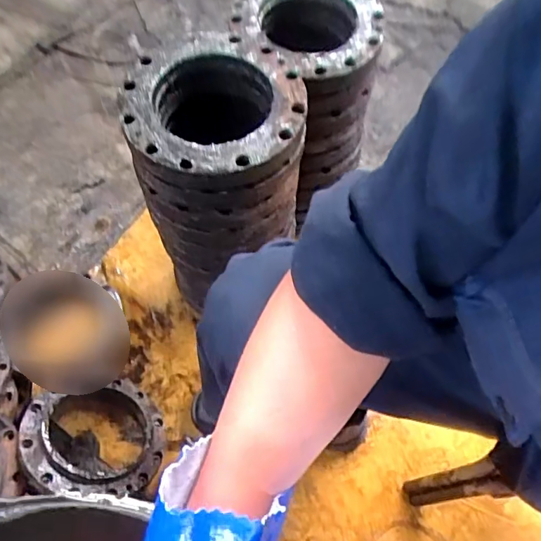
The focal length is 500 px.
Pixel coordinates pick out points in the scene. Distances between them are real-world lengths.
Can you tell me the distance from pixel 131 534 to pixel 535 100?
1.427 feet

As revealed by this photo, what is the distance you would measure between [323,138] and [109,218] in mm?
486

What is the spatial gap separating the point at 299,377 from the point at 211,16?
142.4cm

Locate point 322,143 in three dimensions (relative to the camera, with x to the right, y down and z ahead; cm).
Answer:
(7.3, -18.0, 71.4)

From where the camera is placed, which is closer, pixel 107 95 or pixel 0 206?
pixel 0 206

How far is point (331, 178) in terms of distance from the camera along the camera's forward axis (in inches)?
31.19

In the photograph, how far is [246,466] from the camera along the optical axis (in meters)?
0.289

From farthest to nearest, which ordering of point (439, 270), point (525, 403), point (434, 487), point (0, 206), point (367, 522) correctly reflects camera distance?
1. point (0, 206)
2. point (367, 522)
3. point (434, 487)
4. point (439, 270)
5. point (525, 403)

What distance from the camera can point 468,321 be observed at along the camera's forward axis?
0.908ft

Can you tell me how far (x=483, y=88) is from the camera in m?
0.208

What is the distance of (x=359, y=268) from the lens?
10.63 inches

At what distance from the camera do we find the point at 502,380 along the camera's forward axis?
25.8cm

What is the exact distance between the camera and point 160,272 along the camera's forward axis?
90.6cm

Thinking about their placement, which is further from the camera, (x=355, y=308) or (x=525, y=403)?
(x=355, y=308)

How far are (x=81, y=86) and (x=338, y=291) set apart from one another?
3.750 ft

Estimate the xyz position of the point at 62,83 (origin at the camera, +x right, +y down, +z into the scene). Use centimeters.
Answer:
(-50.2, -45.1, 121.3)

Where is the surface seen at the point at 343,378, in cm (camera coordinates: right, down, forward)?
(4.3, 6.4, 29.7)

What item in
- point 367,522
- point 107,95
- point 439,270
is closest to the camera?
point 439,270

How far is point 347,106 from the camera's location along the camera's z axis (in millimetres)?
666

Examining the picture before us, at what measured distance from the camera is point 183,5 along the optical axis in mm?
1411

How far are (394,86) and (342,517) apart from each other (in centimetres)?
82.3

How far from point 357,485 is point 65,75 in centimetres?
112.2

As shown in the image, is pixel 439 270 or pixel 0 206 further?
pixel 0 206
